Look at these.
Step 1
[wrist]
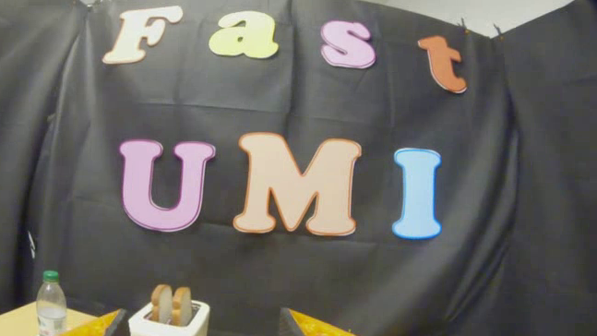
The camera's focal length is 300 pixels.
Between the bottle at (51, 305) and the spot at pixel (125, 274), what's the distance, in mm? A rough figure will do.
384 mm

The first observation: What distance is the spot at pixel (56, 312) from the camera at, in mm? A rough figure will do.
367 mm

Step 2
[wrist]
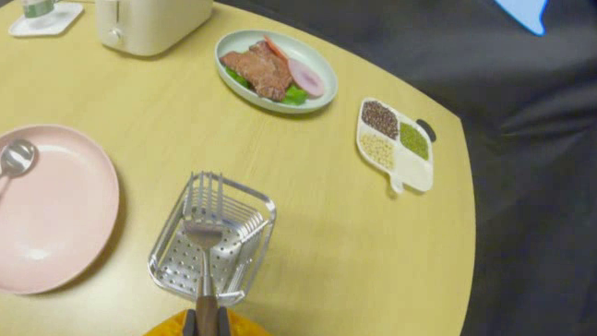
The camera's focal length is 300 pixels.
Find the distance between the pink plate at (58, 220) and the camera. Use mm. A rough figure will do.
238 mm

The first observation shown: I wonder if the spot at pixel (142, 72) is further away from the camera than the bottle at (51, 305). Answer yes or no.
yes

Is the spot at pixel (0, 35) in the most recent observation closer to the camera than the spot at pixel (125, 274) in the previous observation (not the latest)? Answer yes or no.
yes

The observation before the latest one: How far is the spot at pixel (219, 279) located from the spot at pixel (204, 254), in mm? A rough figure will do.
93 mm

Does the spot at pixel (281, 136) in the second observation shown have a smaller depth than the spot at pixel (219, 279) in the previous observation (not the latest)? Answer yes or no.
yes

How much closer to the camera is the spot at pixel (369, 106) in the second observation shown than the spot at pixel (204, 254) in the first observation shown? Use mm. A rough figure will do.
265 mm

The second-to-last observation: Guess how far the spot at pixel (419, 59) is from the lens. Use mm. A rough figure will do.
982 mm

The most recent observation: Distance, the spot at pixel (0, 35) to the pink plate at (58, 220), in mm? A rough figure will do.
512 mm

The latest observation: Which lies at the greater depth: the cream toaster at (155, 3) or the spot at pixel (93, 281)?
the cream toaster at (155, 3)

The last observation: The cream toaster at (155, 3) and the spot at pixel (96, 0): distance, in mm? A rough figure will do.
103 mm

